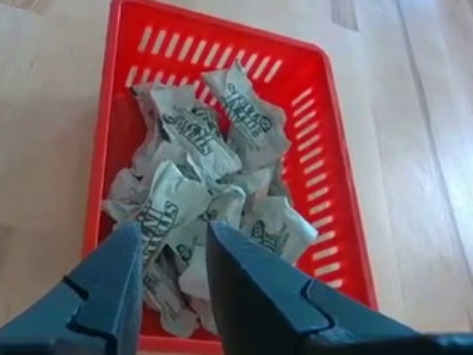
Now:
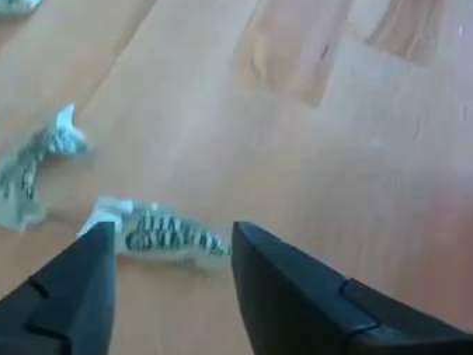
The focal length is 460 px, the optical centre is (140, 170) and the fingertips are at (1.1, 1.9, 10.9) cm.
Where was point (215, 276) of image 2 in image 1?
out of view
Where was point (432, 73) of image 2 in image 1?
[51, 20]
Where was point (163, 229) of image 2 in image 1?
out of view
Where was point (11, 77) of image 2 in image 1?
out of view
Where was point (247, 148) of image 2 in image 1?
out of view
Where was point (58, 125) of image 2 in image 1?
out of view
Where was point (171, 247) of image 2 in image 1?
out of view
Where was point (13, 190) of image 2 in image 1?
out of view
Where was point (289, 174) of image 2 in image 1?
out of view
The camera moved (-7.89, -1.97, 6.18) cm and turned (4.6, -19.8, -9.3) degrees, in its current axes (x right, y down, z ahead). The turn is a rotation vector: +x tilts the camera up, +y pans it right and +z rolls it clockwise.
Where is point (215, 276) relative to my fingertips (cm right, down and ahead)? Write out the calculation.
Same point in image 1: out of view, so can't triangulate
Estimated depth ≈ 15.2 cm
Right of the camera = (x − centre x) × depth ÷ focal length = (215 − 140) × 15.2 ÷ 460 = 2.5 cm
Down from the camera = (y − centre y) × depth ÷ focal length = (276 − 170) × 15.2 ÷ 460 = 3.5 cm
Offset = (right, down, depth) − fingertips = (2.5, 3.5, 15.2) − (1.1, 1.9, 10.9) = (1.4, 1.6, 4.3) cm
If I closed now, would that point be between the fingertips? no
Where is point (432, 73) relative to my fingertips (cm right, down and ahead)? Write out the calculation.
Same point in image 1: (51, 20)
Lens distortion: small
With the camera's turn undone = (51, 20) rotated by (-4.6, 19.8, 9.3) degrees = (233, 61)
Shift in x = 233 − 432 = -199 px
Pixels from centre = 233 − 140 = 93 px
Depth = (focal length × move right − pixels from centre × move ahead) ÷ shift = (460 × (-7.89) − 93 × 6.18) ÷ (-199) = (-3629.4 − 574.74) ÷ (-199) = -4204.14 ÷ (-199) = 21.1 cm
Right of the camera ≈ 13.6 cm
Down from the camera ≈ -4.5 cm
Offset = (right, down, depth) − fingertips = (13.6, -4.5, 21.1) − (1.1, 1.9, 10.9) = (12.5, -6.4, 10.2) cm
If I closed now, would that point be between the fingertips? no
